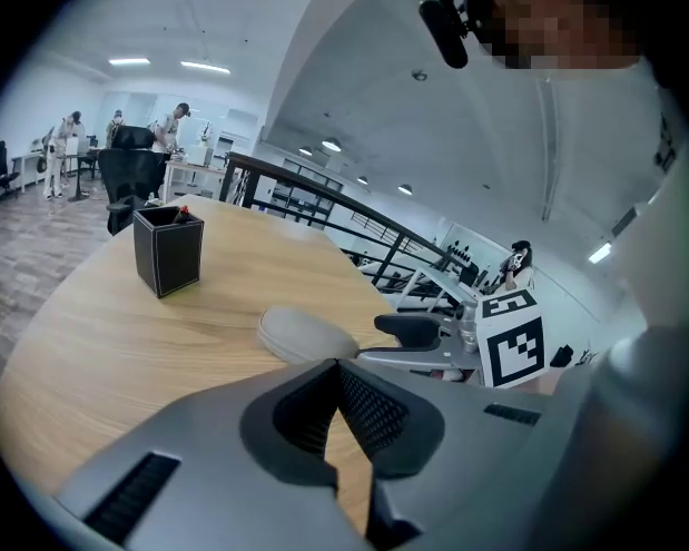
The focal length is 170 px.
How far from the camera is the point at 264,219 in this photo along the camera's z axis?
75.9 cm

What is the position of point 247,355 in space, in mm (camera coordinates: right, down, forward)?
(-135, 113, 202)

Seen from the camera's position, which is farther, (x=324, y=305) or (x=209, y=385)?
(x=324, y=305)

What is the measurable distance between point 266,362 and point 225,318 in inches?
3.93

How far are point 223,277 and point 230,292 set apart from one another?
0.05 meters

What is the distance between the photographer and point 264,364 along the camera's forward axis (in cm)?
20.3

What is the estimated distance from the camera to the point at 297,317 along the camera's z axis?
0.24 meters

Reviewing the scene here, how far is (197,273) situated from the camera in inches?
9.86

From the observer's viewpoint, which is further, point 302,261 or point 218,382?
point 302,261

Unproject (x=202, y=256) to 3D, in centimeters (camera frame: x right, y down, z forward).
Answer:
(-33.3, -4.4, 32.1)

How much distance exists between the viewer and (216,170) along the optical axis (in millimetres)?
1767

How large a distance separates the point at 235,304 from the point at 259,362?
0.12 m

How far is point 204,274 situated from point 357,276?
0.50 m

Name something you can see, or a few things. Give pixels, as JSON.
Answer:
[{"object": "black box", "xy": [169, 249]}]

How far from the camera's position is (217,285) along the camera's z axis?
280mm

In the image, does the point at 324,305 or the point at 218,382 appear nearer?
the point at 218,382

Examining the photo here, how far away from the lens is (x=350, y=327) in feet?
1.18

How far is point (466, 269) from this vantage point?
2689mm
